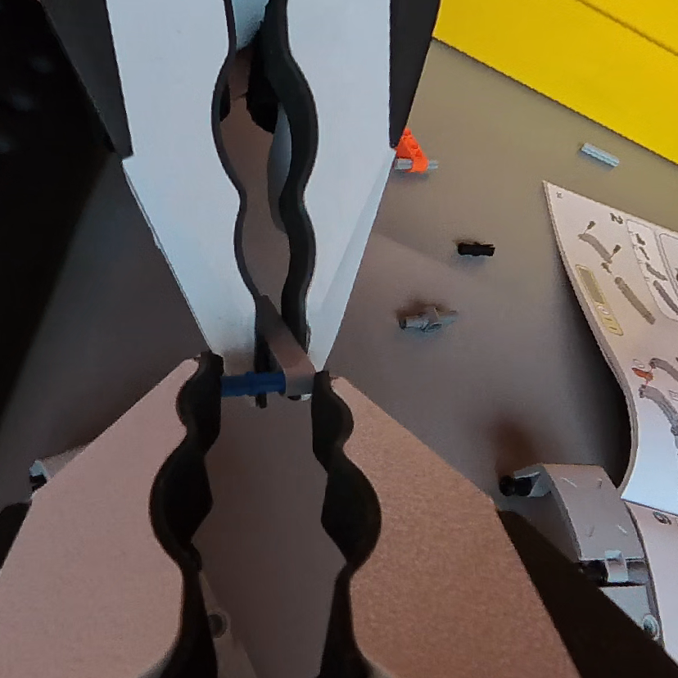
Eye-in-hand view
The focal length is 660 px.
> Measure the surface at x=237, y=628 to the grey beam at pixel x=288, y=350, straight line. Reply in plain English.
The vector from the surface at x=237, y=628 to the grey beam at pixel x=288, y=350 has a length of 74 mm.
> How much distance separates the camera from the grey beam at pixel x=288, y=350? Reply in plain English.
In camera coordinates, the grey beam at pixel x=288, y=350 has a depth of 156 mm.
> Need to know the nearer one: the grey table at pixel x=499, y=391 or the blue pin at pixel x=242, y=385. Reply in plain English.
Between the grey table at pixel x=499, y=391 and the blue pin at pixel x=242, y=385, the one closer to the camera is the blue pin.
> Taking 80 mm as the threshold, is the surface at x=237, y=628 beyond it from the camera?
yep
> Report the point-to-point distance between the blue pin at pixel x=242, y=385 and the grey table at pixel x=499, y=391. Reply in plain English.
The blue pin at pixel x=242, y=385 and the grey table at pixel x=499, y=391 sit about 135 mm from each other.
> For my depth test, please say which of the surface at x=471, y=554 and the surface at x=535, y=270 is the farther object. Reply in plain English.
Looking at the surface at x=471, y=554 and the surface at x=535, y=270, the one further back is the surface at x=535, y=270.
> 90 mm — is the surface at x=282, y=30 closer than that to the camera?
nope
